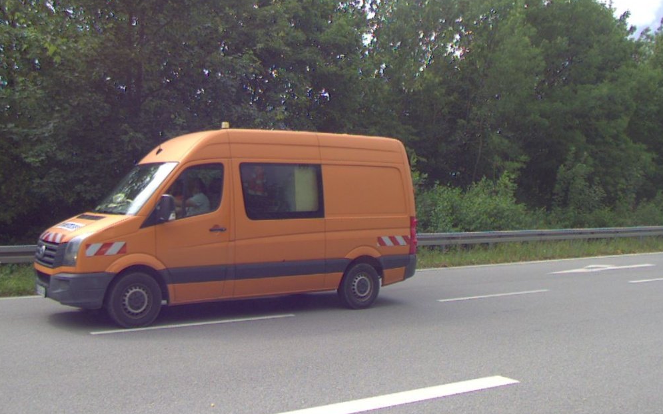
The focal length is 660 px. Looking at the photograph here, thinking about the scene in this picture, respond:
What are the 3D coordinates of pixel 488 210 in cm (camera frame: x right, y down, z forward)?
(480, 11, 2166)

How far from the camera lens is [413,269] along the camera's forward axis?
10938mm

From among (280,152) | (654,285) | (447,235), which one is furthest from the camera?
(654,285)

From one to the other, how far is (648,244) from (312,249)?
59.1ft

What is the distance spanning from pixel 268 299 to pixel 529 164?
87.6 feet

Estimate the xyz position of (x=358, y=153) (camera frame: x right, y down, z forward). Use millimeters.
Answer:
(391, -792, 10328)

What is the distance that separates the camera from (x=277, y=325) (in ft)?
26.8

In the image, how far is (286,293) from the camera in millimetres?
11033

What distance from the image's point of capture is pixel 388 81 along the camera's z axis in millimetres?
30193

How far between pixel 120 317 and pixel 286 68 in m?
14.5

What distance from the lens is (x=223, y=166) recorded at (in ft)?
28.7

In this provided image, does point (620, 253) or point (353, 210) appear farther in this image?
point (620, 253)

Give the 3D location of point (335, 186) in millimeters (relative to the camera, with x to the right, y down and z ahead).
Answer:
(38, -314, 10366)

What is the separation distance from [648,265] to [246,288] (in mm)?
12534

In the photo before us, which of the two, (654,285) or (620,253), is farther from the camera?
(620,253)

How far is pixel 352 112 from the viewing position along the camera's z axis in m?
23.7

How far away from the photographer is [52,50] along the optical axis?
11.4 m

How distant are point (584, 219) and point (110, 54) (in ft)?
64.1

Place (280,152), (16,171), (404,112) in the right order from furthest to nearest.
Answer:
(404,112), (16,171), (280,152)

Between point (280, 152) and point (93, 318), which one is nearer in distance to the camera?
point (93, 318)

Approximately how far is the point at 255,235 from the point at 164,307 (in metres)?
1.59

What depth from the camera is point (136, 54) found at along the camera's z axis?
13283 millimetres

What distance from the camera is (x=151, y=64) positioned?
51.9ft
